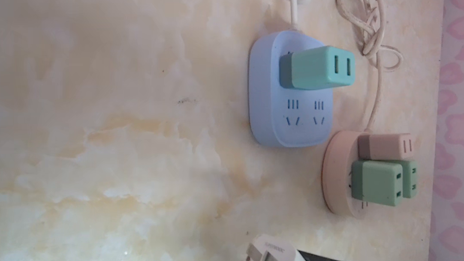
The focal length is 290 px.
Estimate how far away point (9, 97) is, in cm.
14.9
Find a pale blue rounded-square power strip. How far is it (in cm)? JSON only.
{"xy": [289, 115], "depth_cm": 25.2}
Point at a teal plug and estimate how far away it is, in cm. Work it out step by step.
Position in the image: (317, 68)
Opposite edges: (279, 72), (355, 64)
Size in pixels = sqrt((355 - 279)^2 + (72 - 64)^2) = 76 px
Actual size ≈ 5.9 cm
Depth = focal length * actual size / size in pixels = 290 * 5.9 / 76 = 22.5 cm
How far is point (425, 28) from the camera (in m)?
0.590
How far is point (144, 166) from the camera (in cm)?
19.6
